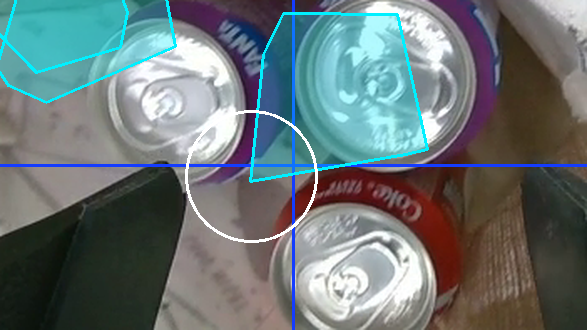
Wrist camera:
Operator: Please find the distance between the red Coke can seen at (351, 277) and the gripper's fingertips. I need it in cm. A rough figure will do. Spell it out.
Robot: seven centimetres
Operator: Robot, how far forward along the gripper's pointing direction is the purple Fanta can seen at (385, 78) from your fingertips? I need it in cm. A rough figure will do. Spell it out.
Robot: five centimetres
